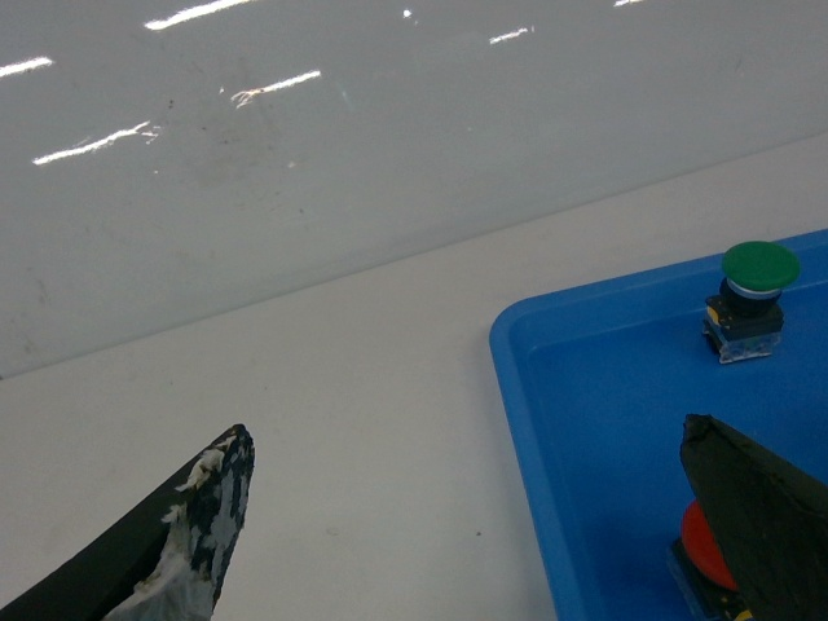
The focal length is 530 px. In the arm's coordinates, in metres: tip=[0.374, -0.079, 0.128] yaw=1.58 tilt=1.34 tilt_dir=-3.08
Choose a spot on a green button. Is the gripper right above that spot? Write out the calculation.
Green button: pixel (760, 265)
Going straight down, the gripper lands: below the image
Offset right in the image ≈ 0.154 m
Offset up in the image ≈ 0.174 m
Image right, in the arm's axes = (cos(yaw), sin(yaw)) = (cos(1.58), sin(1.58)) = (-0.009, 1.000)
Image up, in the arm's axes = (-sin(yaw), cos(yaw)) = (-1.000, -0.009)
Move = offset right × image right + offset up × image up = 0.154 × (-0.009, 1.000) + 0.174 × (-1.000, -0.009) = (-0.175, 0.152) m
Target = tip + move = (0.374, -0.079) + (-0.175, 0.152) = (0.199, 0.073) m
Length of the move = √((-0.175)² + 0.152²) = 0.232 m
Lined up (within 0.02 m)? 0.232 ≥ 0.02, so no
